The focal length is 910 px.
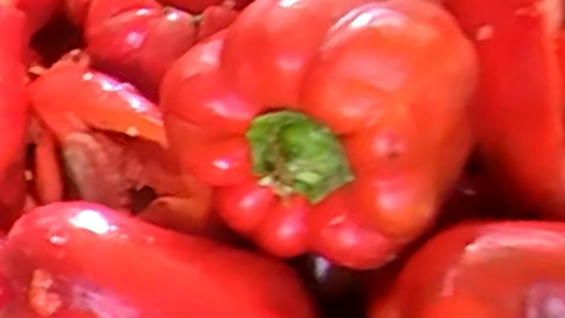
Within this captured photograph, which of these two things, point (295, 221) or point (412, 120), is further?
point (295, 221)

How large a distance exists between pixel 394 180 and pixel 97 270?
0.330 ft

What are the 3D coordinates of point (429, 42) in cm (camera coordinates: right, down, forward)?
(4.6, -3.7, 29.5)

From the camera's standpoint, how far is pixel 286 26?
0.288 m

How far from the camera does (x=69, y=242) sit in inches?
11.75

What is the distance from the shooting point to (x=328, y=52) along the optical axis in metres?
0.278

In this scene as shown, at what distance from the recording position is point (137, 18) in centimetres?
39.5

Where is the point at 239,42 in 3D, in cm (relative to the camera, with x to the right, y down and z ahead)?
(-1.4, -3.8, 30.0)

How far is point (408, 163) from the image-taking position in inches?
11.31

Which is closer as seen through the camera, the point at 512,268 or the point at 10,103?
the point at 512,268

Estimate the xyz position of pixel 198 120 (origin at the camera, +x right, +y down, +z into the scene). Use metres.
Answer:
(-0.028, -0.013, 0.309)

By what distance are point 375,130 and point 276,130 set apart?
0.125 ft

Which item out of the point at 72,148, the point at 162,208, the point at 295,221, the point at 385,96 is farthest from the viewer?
the point at 72,148

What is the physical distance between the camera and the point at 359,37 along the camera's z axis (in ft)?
0.919

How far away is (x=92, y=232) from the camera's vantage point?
0.986 ft

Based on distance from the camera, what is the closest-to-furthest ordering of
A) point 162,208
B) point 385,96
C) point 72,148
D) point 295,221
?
1. point 385,96
2. point 295,221
3. point 162,208
4. point 72,148

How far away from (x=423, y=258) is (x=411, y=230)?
11 mm

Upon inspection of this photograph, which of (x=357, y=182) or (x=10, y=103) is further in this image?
(x=10, y=103)

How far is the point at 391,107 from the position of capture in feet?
0.921

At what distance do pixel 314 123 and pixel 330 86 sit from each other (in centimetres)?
1.9

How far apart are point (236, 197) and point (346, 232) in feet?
0.131

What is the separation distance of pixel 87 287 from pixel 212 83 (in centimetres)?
7.9

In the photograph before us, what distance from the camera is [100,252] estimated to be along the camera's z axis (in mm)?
298
